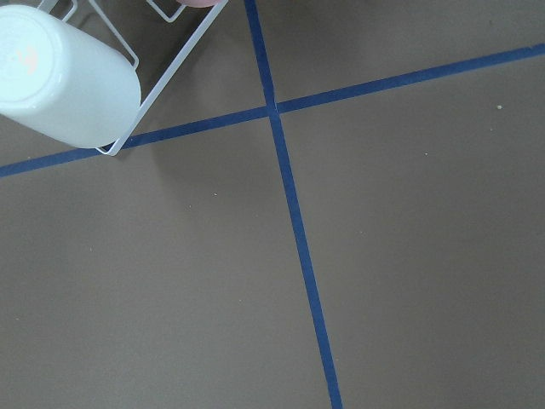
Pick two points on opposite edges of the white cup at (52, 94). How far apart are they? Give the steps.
True span: about 6.1 cm
Opposite edges: (36, 130), (82, 32)
Span in the image = sqrt((82 - 36)^2 + (130 - 32)^2) = 108 px
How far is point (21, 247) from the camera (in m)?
0.36
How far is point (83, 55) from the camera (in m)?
0.21
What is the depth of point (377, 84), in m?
0.35
